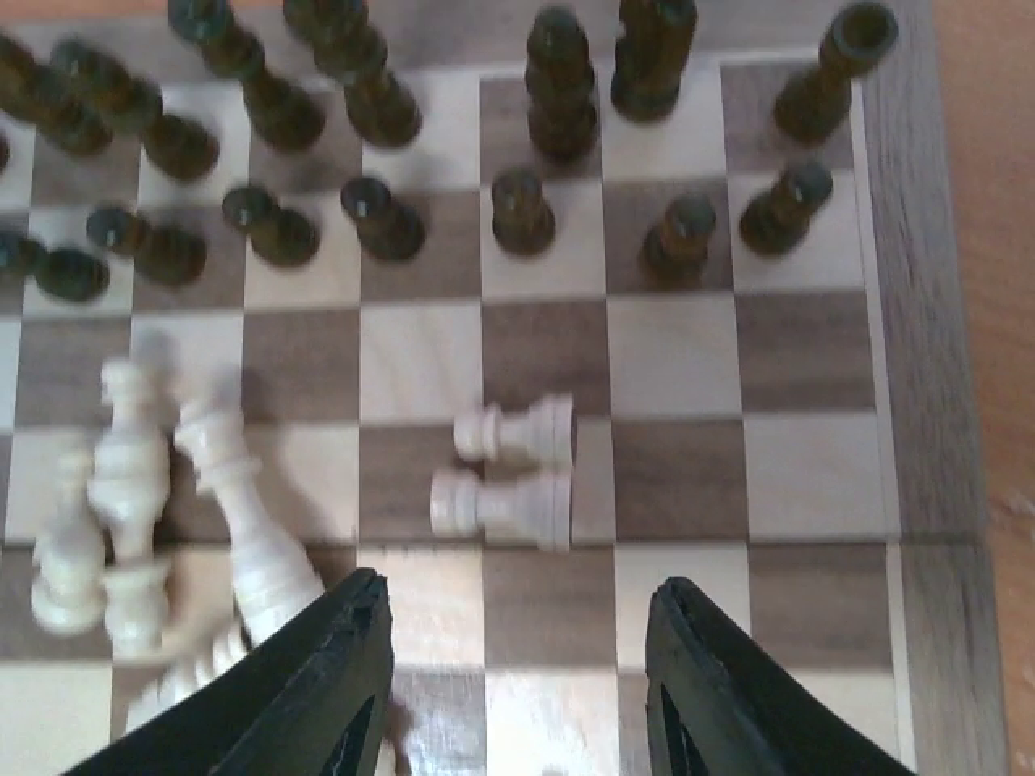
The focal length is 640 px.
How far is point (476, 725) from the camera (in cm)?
14.6
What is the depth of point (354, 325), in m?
0.158
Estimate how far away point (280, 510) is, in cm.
15.4
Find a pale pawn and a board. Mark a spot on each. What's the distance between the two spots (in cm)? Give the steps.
Pale pawn: pixel (537, 437), depth ≈ 13.8 cm
Board: pixel (778, 435), depth ≈ 14.8 cm
Gap in the image plane ≈ 5.7 cm
Depth gap = 14.8 - 13.8 = 1.0 cm
Total distance = sqrt(gap in the image plane^2 + depth gap^2) = sqrt(5.7^2 + 1.0^2) = 5.8 cm
